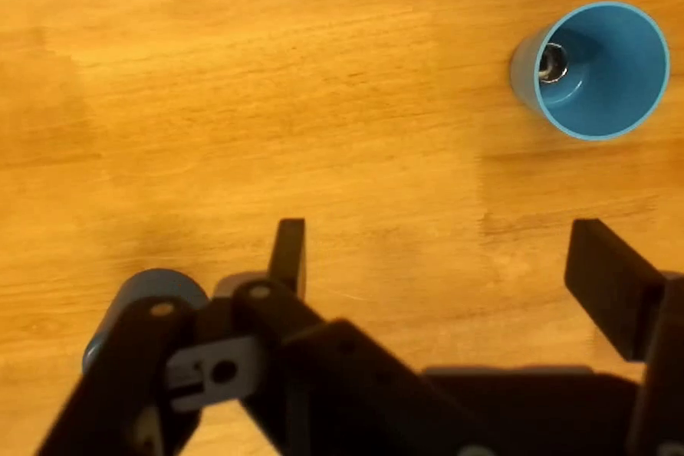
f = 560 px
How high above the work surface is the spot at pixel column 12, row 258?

0.0 centimeters

